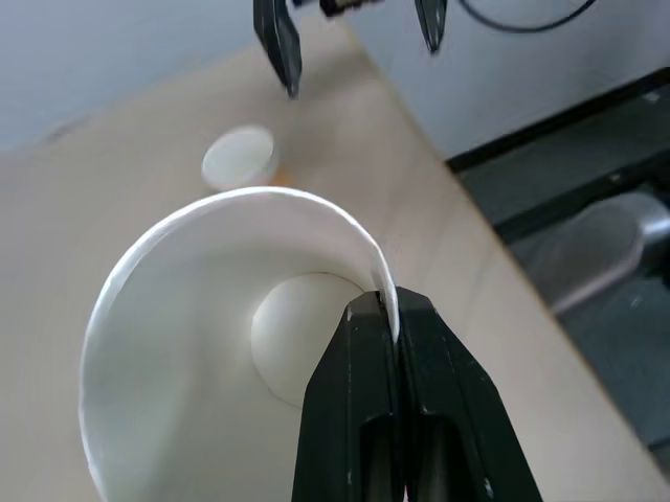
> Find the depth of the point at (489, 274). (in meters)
0.324 m
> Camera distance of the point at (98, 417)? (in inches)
3.3 in
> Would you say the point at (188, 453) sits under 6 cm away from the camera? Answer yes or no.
no
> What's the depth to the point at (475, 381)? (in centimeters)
6.5 cm
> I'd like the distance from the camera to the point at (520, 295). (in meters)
0.308 m
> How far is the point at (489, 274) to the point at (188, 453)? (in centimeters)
27.7 cm
